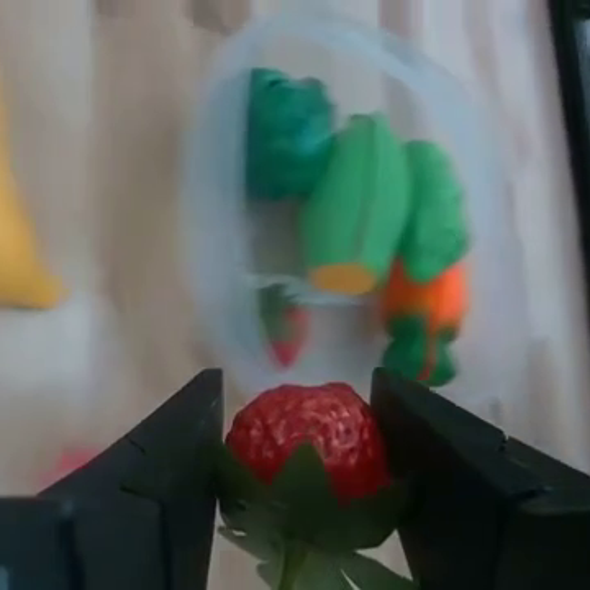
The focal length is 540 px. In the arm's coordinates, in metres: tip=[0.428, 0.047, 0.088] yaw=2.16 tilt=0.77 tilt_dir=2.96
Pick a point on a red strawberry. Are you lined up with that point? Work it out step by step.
Red strawberry: pixel (305, 435)
Spot straight below the gripper: (300, 389)
Gap right in the image ≈ -0.013 m
Gap up in the image ≈ -0.007 m
Image right, in the arm's axes = (cos(yaw), sin(yaw)) = (cos(2.16), sin(2.16)) = (-0.556, 0.831)
Image up, in the arm's axes = (-sin(yaw), cos(yaw)) = (-0.831, -0.556)
Move = gap right × image right + gap up × image up = -0.013 × (-0.556, 0.831) + (-0.007) × (-0.831, -0.556) = (0.013, -0.007) m
New position = tip + move = (0.428, 0.047) + (0.013, -0.007) = (0.441, 0.040) m
Distance to move = √(0.013² + (-0.007)²) = 0.015 m
Lined up (within 0.02 m)? 0.015 < 0.02, so yes
